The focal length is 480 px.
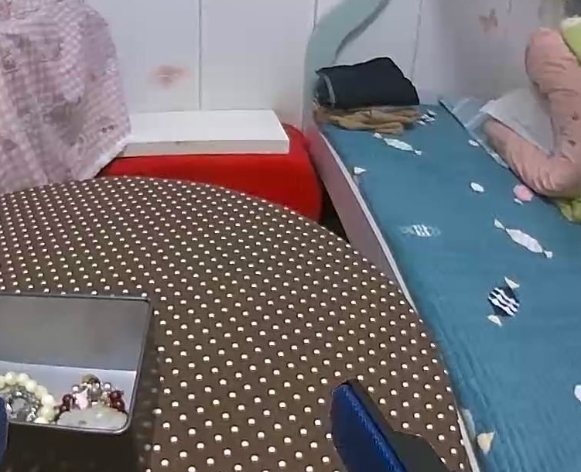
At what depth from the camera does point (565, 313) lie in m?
0.878

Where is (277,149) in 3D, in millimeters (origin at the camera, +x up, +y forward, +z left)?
(273, 1512, 36)

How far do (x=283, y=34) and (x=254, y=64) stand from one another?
158 mm

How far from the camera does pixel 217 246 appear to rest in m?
0.435

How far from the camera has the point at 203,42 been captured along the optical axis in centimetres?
158.4

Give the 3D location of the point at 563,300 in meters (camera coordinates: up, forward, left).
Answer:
(-0.121, 0.913, -0.606)

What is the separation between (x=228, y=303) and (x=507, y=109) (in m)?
1.426

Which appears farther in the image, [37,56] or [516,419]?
[37,56]

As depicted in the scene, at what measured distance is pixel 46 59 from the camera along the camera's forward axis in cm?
101.2

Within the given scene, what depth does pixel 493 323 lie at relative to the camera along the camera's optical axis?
0.830 meters

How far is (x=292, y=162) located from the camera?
1.507 m

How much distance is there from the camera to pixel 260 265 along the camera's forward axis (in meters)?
0.419

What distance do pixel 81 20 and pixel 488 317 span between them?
129.7 centimetres

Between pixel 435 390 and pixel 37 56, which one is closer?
pixel 435 390

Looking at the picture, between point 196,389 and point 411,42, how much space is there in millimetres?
1706

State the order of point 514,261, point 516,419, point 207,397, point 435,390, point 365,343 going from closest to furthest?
point 207,397
point 435,390
point 365,343
point 516,419
point 514,261

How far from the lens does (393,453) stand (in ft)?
0.288

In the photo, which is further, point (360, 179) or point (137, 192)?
point (360, 179)

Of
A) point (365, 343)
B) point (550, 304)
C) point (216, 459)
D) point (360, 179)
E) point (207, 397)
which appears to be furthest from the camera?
point (360, 179)

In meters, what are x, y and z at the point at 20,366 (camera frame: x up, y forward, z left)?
(-0.091, 0.285, 0.185)

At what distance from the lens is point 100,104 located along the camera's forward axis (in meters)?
1.347

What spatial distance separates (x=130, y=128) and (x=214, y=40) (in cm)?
45.6

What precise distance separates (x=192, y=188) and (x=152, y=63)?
125.5 centimetres
